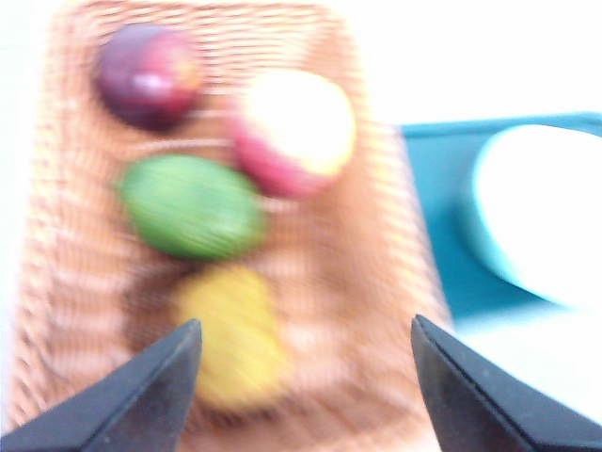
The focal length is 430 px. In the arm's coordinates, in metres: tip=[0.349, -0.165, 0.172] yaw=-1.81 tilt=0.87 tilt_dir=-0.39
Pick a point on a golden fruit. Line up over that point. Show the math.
Golden fruit: pixel (230, 343)
Where the gripper would land: (275, 383)
Offset right in the image ≈ -0.024 m
Offset up in the image ≈ 0.017 m
Image right, in the arm's axes = (cos(yaw), sin(yaw)) = (cos(-1.81), sin(-1.81)) = (-0.237, -0.972)
Image up, in the arm's axes = (-sin(yaw), cos(yaw)) = (0.972, -0.237)
Move = offset right * image right + offset up * image up = -0.024 * (-0.237, -0.972) + 0.017 * (0.972, -0.237) = (0.022, 0.019) m
New position = tip + move = (0.349, -0.165) + (0.022, 0.019) = (0.371, -0.146) m
Distance to move = sqrt(0.022^2 + 0.019^2) = 0.029 m
Lined up already (within 0.02 m)? 0.029 >= 0.02, so no
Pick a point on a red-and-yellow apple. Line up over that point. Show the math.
Red-and-yellow apple: pixel (296, 131)
Where the gripper would land: (275, 383)
Offset right in the image ≈ 0.004 m
Offset up in the image ≈ 0.124 m
Image right, in the arm's axes = (cos(yaw), sin(yaw)) = (cos(-1.81), sin(-1.81)) = (-0.237, -0.972)
Image up, in the arm's axes = (-sin(yaw), cos(yaw)) = (0.972, -0.237)
Move = offset right * image right + offset up * image up = 0.004 * (-0.237, -0.972) + 0.124 * (0.972, -0.237) = (0.120, -0.033) m
New position = tip + move = (0.349, -0.165) + (0.120, -0.033) = (0.469, -0.198) m
Distance to move = sqrt(0.120^2 + (-0.033)^2) = 0.124 m
Lined up already (within 0.02 m)? 0.124 >= 0.02, so no
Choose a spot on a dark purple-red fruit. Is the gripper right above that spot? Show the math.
Dark purple-red fruit: pixel (146, 76)
Where the gripper would land: (275, 383)
Offset right in the image ≈ -0.081 m
Offset up in the image ≈ 0.156 m
Image right, in the arm's axes = (cos(yaw), sin(yaw)) = (cos(-1.81), sin(-1.81)) = (-0.237, -0.972)
Image up, in the arm's axes = (-sin(yaw), cos(yaw)) = (0.972, -0.237)
Move = offset right * image right + offset up * image up = -0.081 * (-0.237, -0.972) + 0.156 * (0.972, -0.237) = (0.171, 0.042) m
New position = tip + move = (0.349, -0.165) + (0.171, 0.042) = (0.520, -0.123) m
Distance to move = sqrt(0.171^2 + 0.042^2) = 0.176 m
Lined up (within 0.02 m)? 0.176 >= 0.02, so no
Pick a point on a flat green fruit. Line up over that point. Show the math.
Flat green fruit: pixel (193, 206)
Where the gripper would land: (275, 383)
Offset right in the image ≈ -0.048 m
Offset up in the image ≈ 0.083 m
Image right, in the arm's axes = (cos(yaw), sin(yaw)) = (cos(-1.81), sin(-1.81)) = (-0.237, -0.972)
Image up, in the arm's axes = (-sin(yaw), cos(yaw)) = (0.972, -0.237)
Move = offset right * image right + offset up * image up = -0.048 * (-0.237, -0.972) + 0.083 * (0.972, -0.237) = (0.092, 0.027) m
New position = tip + move = (0.349, -0.165) + (0.092, 0.027) = (0.441, -0.138) m
Distance to move = sqrt(0.092^2 + 0.027^2) = 0.096 m
Lined up already (within 0.02 m)? 0.096 >= 0.02, so no
